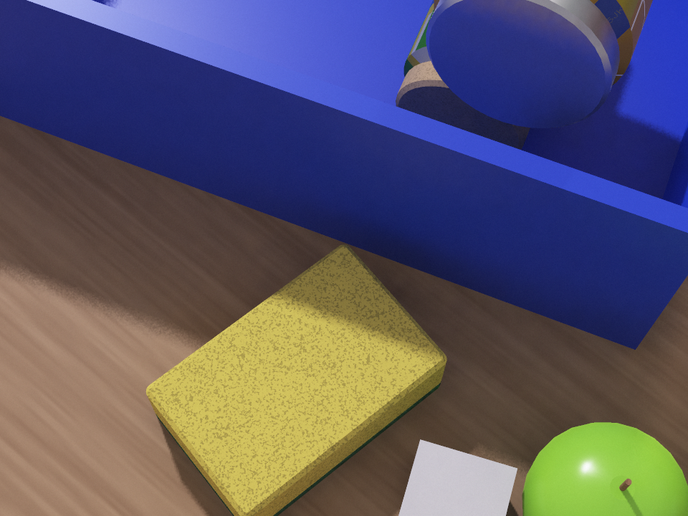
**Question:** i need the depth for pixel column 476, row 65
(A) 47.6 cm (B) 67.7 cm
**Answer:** A

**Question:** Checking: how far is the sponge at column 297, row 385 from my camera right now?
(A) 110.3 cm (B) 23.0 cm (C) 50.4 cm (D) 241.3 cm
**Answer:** C

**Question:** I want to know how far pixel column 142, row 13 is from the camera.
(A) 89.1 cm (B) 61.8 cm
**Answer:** B

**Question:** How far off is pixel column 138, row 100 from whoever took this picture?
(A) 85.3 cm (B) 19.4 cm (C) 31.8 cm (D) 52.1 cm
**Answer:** D

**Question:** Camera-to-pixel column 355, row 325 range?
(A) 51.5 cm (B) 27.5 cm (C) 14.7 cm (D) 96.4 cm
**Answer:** A

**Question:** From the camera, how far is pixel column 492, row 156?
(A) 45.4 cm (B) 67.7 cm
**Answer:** A

